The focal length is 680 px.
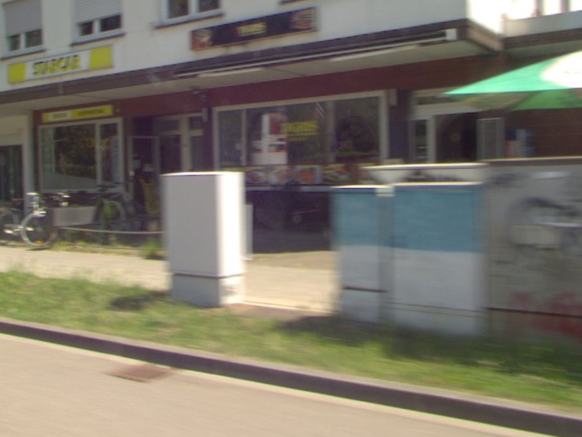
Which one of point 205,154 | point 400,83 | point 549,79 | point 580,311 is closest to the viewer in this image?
point 580,311

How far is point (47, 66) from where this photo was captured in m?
16.8

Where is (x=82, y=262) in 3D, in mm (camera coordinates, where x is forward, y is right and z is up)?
(10670, -3381, -681)

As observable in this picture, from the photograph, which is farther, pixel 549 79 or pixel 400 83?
pixel 400 83

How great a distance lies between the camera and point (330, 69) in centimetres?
1446

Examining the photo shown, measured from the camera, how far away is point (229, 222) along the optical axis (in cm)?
729

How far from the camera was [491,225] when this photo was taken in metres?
5.43

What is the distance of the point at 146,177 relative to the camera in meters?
18.6

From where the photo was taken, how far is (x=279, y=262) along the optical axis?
10.3m

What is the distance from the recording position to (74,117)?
19.2 metres

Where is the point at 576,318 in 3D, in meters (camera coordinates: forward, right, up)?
(5.19, 2.06, -0.70)

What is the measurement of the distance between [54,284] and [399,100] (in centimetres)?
836

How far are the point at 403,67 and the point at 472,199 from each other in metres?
9.07

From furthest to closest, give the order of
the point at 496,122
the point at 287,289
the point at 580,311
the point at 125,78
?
the point at 125,78 > the point at 496,122 > the point at 287,289 > the point at 580,311

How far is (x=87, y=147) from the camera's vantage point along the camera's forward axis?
21902 mm

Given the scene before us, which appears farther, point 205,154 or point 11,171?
point 11,171

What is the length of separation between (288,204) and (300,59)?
3.84 metres

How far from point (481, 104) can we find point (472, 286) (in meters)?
5.32

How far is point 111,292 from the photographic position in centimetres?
804

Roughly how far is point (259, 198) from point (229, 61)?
3.49 m

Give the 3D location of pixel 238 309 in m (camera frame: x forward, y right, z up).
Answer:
(7.13, -0.57, -0.92)

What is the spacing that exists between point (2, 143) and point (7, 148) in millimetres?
306

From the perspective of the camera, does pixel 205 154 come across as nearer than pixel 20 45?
Yes
